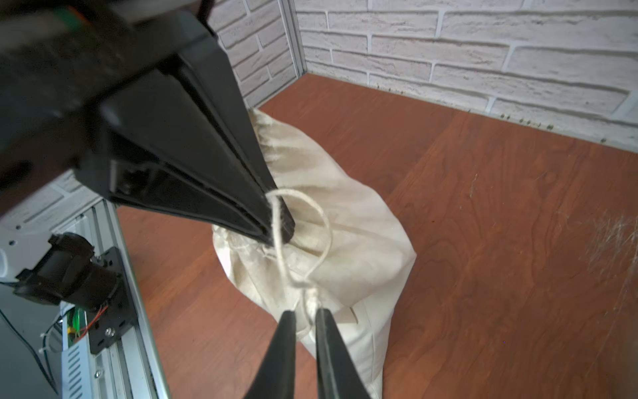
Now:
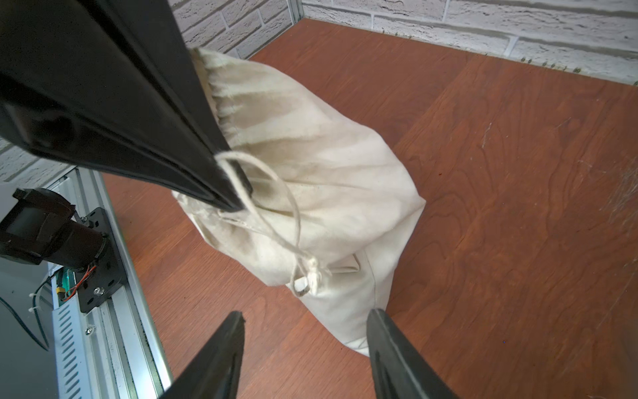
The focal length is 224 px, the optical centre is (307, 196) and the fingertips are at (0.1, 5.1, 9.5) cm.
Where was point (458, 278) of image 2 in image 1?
[453, 324]
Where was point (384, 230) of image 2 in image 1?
[390, 277]
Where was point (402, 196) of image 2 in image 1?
[402, 248]
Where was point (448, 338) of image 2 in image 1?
[447, 384]
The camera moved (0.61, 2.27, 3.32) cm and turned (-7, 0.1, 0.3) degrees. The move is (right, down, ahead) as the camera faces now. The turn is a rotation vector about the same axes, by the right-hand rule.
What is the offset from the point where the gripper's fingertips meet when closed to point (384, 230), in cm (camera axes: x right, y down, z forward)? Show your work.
Same point in image 1: (390, 277)
Lens distortion: small, but non-square pixels can throw off triangulation
Estimated depth: about 13.9 cm
Right of the camera = (x - centre x) * depth / focal length = (384 - 307) * 13.9 / 224 = 4.8 cm
Down from the camera = (y - centre y) * depth / focal length = (230 - 196) * 13.9 / 224 = 2.1 cm
From the fingertips = (right, down, depth) - fingertips = (4.8, 2.1, 13.9) - (0.1, 5.1, 9.5) = (4.7, -3.0, 4.4) cm
Is that point where the fingertips would close? no
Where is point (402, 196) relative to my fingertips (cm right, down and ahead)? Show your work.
Same point in image 1: (402, 248)
Lens distortion: small, but non-square pixels can throw off triangulation
Estimated depth: about 14.8 cm
Right of the camera = (x - centre x) * depth / focal length = (402 - 307) * 14.8 / 224 = 6.3 cm
Down from the camera = (y - centre y) * depth / focal length = (196 - 196) * 14.8 / 224 = 0.0 cm
From the fingertips = (right, down, depth) - fingertips = (6.3, 0.0, 14.8) - (0.1, 5.1, 9.5) = (6.2, -5.1, 5.3) cm
Is that point where the fingertips would close? no
